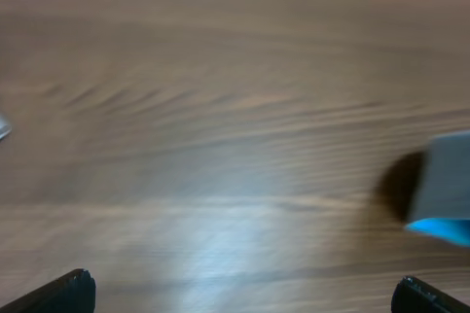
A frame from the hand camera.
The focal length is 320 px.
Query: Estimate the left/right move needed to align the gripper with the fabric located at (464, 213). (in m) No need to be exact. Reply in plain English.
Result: My estimate is 0.21 m right.
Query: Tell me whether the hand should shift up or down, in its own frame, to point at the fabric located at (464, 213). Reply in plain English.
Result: It's down.
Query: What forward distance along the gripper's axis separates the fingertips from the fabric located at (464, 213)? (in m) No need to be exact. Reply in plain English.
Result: About 0.18 m along the axis.
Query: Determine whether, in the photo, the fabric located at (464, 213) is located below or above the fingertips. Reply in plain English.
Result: The fabric located at (464, 213) appears above the fingertips in the photo.
